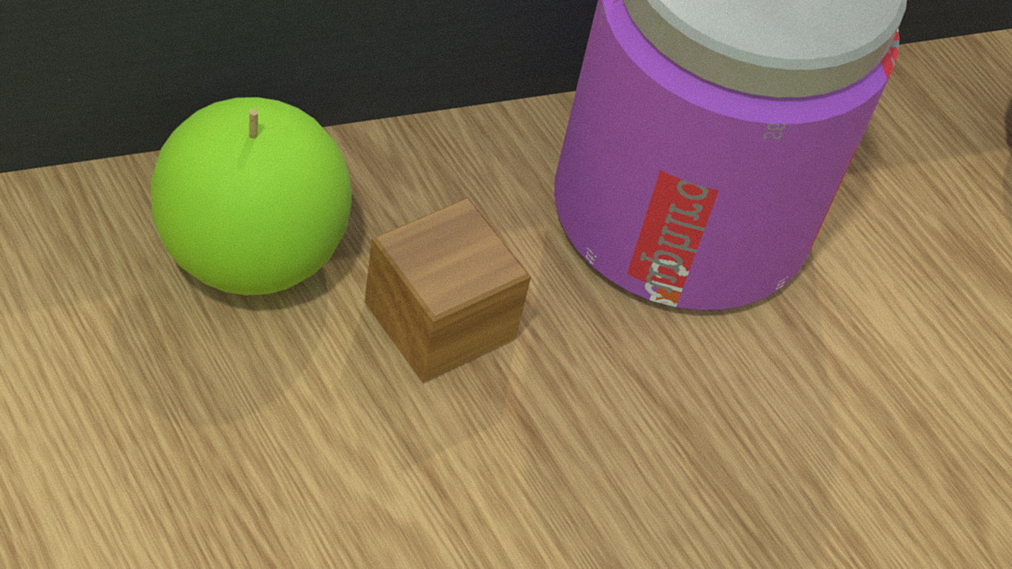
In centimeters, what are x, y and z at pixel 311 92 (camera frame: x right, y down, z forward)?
(-6.4, -6.3, 55.5)

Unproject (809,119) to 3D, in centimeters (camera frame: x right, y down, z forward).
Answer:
(8.5, -4.6, 47.0)

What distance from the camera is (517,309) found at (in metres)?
0.51

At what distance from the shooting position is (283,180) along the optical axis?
487 mm

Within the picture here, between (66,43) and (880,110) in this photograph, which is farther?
(880,110)

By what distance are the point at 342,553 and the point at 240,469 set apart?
4.0 cm

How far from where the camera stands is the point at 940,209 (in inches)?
23.09

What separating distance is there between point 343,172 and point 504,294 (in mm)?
61

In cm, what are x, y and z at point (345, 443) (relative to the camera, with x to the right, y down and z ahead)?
(-4.7, 4.7, 49.8)

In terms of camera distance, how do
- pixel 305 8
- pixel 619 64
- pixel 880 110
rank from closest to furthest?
pixel 619 64 → pixel 305 8 → pixel 880 110

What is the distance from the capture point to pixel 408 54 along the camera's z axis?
1.818 feet

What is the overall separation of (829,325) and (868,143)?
0.280 ft

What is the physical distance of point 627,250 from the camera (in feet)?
1.73

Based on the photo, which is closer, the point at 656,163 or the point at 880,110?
the point at 656,163

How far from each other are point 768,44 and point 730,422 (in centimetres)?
12.5

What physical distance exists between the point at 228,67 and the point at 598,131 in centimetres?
12.0

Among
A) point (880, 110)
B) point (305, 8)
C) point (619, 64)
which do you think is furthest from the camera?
point (880, 110)

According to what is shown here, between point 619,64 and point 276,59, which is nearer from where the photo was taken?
point 619,64

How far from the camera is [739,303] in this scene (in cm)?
54.0

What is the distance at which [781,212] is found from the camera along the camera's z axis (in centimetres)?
50.4

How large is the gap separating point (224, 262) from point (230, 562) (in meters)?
0.09

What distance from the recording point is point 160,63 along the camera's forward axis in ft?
1.72

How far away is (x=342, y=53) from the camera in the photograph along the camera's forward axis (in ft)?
1.79
